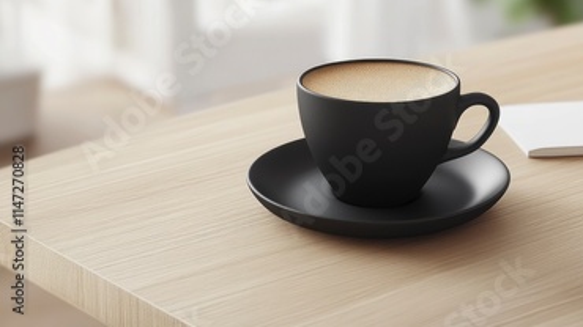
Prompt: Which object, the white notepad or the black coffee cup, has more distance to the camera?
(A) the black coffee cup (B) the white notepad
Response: B

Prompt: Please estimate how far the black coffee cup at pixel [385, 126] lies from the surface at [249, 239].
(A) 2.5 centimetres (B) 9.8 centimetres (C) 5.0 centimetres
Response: B

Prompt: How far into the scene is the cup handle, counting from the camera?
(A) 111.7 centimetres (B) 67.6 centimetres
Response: A

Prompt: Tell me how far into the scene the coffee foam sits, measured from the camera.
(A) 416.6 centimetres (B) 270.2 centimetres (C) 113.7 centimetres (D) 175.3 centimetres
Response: C

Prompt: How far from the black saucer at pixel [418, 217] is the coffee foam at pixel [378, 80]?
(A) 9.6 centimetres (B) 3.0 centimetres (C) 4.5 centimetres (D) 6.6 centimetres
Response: A

